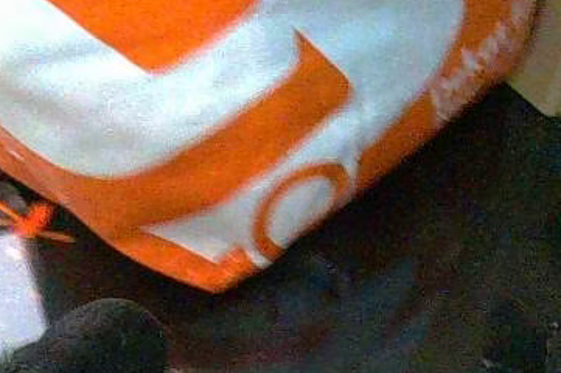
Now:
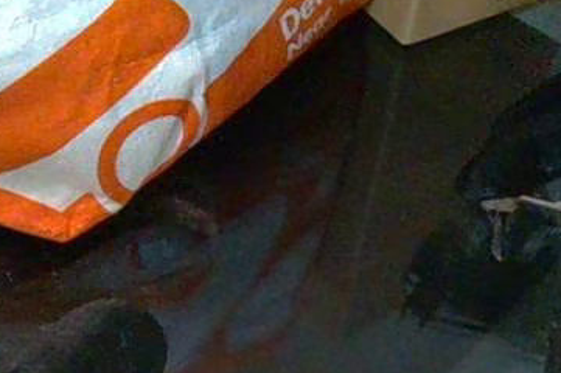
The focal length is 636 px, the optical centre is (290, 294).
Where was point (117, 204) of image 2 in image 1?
[265, 259]
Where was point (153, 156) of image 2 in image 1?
[303, 215]
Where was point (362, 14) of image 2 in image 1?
[507, 88]
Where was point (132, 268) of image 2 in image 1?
[270, 321]
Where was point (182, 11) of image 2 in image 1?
[347, 81]
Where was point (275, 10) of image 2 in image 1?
[429, 81]
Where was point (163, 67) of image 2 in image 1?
[324, 132]
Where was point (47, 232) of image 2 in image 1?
[199, 281]
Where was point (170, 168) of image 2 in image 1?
[317, 228]
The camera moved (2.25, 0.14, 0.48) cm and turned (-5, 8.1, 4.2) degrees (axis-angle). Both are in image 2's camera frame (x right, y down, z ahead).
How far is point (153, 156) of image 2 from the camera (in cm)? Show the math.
Same point in image 1: (303, 215)
Lens distortion: small
Without the rotation = (303, 215) rotated by (5, -8.1, -4.2) degrees = (204, 160)
Disparity in x = 204 − 153 = 51 px
Pixels from centre = 204 − 290 = -86 px
Depth = (focal length × move right − pixels from centre × move ahead) / disparity = (636 × 2.25 − (-86) × 0.48) / 51 = (1431 − (-41.28)) / 51 = 1472.28 / 51 = 28.9 cm
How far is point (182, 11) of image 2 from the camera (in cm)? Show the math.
Same point in image 1: (347, 81)
Lens distortion: small
Without the rotation = (347, 81) rotated by (5, -8.1, -4.2) degrees = (239, 17)
Disparity in x = 239 − 182 = 57 px
Pixels from centre = 239 − 290 = -51 px
Depth = (focal length × move right − pixels from centre × move ahead) / disparity = (636 × 2.25 − (-51) × 0.48) / 57 = (1431 − (-24.48)) / 57 = 1455.48 / 57 = 25.5 cm
